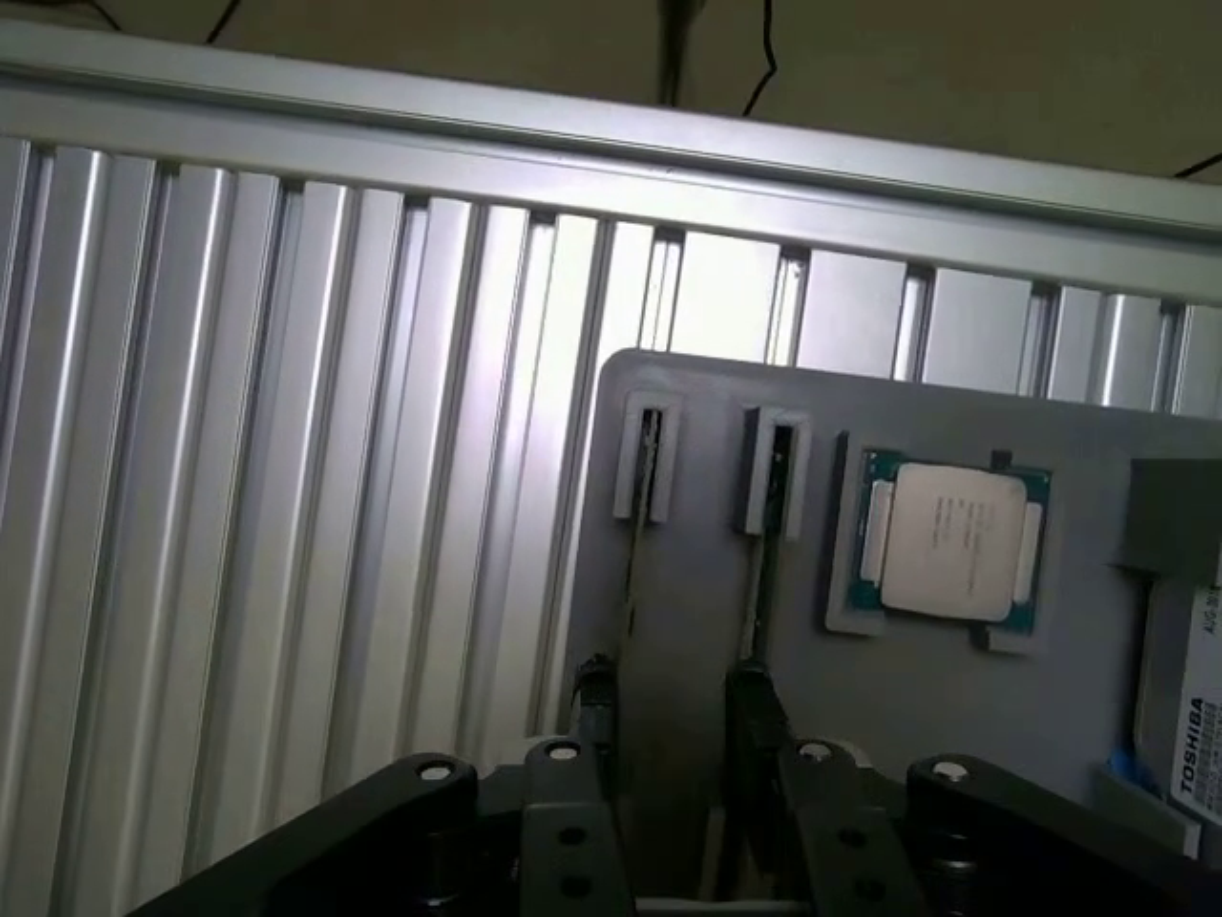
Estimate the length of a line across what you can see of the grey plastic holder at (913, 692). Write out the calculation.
Physical size ≈ 16.9 cm
Edge pixels: (572, 613), (1133, 682)
Apparent size = sqrt((1133 - 572)^2 + (682 - 613)^2) = 565 px
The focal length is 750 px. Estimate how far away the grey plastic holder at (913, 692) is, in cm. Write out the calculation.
Depth = focal length * physical size / apparent size = 750 * 16.9 / 565 = 22.4 cm
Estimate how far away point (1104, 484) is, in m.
0.223
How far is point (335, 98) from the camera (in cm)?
23.5
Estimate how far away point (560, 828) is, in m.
0.088
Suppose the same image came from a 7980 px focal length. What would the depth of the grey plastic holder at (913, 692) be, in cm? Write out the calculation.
Depth = focal length * physical size / apparent size = 7980 * 16.9 / 565 = 238.7 cm
